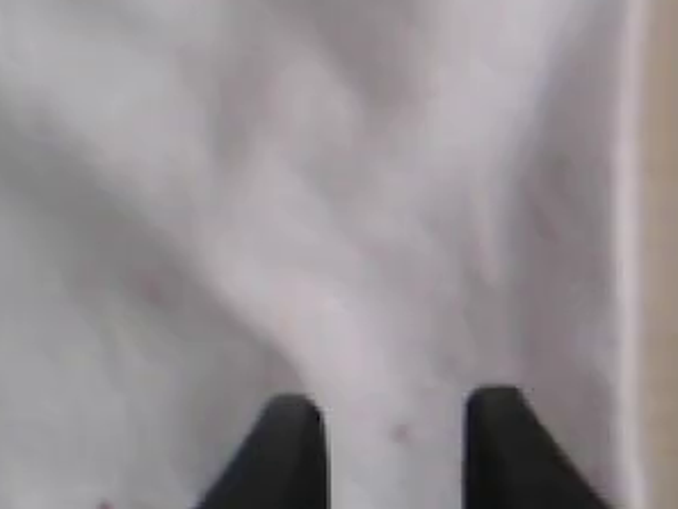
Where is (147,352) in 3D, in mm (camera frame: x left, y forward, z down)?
(32, 193, 16)

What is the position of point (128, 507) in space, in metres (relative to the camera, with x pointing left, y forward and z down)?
(0.040, 0.221, 0.048)

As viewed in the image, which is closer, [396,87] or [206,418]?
[396,87]

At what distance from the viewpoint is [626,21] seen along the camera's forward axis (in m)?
0.131

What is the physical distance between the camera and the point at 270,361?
18.6 cm

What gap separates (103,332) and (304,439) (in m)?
0.094

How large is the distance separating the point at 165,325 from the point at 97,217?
0.022m

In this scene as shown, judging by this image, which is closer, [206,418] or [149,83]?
[149,83]

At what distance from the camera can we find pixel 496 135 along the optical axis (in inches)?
5.76

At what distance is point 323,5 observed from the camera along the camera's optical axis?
141 mm

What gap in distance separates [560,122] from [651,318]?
0.034 metres

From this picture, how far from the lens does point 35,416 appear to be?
8.30 inches

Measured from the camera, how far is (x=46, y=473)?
0.724 feet

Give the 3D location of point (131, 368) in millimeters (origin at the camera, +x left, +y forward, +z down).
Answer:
(35, 196, 19)

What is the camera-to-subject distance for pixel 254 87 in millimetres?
153

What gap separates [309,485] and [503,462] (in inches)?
0.67

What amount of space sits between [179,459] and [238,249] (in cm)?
5.3

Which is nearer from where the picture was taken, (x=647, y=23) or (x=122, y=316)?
(x=647, y=23)

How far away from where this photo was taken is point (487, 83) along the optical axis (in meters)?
0.142

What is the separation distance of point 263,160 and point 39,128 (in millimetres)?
35

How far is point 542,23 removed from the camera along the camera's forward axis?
134 millimetres
